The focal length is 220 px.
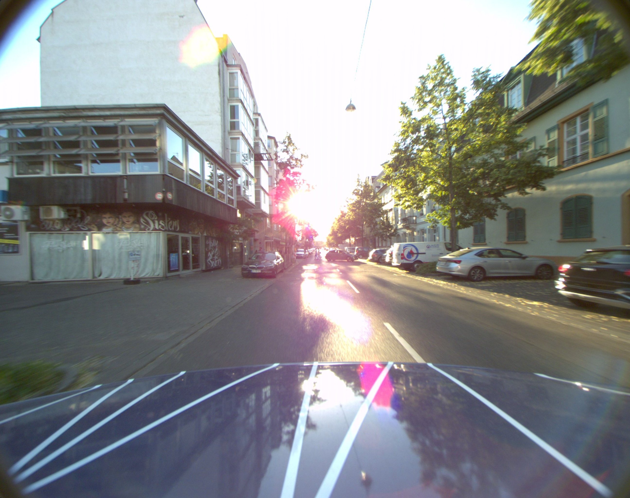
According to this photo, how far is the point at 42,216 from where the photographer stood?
9211 millimetres

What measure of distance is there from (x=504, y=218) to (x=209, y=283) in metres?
18.6

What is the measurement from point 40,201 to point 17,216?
3.20ft

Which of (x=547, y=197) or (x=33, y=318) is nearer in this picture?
(x=33, y=318)

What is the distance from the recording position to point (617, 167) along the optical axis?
9.12 m

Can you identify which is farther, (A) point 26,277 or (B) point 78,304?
(A) point 26,277

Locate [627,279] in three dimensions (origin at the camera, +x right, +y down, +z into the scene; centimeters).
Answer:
(592, 53, 421)

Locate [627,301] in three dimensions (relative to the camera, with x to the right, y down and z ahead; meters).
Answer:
(5.84, 0.93, 4.15)

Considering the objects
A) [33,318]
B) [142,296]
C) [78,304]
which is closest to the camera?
[33,318]

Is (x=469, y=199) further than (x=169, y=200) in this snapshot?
Yes

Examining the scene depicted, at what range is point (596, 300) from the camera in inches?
179

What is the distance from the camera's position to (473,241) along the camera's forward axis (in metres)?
17.8

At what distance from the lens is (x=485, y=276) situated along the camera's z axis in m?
9.33

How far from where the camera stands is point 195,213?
37.0 ft

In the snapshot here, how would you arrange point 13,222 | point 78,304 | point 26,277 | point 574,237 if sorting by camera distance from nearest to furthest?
point 78,304 < point 13,222 < point 26,277 < point 574,237

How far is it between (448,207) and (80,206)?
1761 cm

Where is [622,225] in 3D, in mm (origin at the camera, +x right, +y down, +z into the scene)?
(12491, -1070, 9030)

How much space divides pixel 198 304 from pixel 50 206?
27.0ft

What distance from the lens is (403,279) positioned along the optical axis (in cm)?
1189

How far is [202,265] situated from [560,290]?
15.7 meters

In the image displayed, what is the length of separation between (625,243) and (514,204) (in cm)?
567

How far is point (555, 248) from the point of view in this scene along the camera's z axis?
456 inches

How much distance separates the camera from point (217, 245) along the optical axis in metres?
15.8
